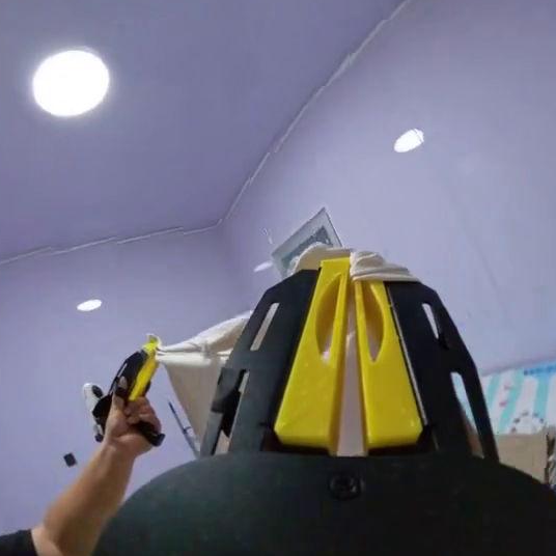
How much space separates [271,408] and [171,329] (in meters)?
3.065

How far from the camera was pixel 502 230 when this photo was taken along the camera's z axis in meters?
1.159

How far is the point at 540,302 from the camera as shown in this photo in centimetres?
105.5

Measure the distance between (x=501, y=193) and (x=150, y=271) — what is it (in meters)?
3.049

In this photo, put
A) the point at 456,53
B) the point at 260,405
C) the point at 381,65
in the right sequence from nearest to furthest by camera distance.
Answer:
1. the point at 260,405
2. the point at 456,53
3. the point at 381,65

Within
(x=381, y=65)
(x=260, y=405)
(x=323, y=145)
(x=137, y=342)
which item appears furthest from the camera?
(x=137, y=342)

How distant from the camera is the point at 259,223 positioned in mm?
2770

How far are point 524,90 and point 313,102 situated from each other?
4.835ft

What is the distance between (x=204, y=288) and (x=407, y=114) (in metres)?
2.572

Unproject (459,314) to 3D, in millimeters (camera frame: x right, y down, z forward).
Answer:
(1021, 226, 1444)

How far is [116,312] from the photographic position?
8.746 ft

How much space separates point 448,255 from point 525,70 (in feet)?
3.611

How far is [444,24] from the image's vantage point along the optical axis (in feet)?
3.496

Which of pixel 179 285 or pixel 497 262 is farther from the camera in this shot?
pixel 179 285

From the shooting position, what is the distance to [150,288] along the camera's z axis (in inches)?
114.03

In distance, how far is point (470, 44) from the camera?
996 millimetres

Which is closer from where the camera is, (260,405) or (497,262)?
(260,405)

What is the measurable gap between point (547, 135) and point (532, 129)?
0.261 ft

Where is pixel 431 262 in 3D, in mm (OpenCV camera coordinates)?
(882, -82, 1531)

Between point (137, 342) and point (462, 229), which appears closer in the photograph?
point (462, 229)

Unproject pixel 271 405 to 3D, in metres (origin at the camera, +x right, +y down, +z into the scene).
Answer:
(-0.003, 0.031, 0.068)

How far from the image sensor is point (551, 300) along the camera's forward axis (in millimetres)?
1011

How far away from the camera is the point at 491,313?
50.78 inches
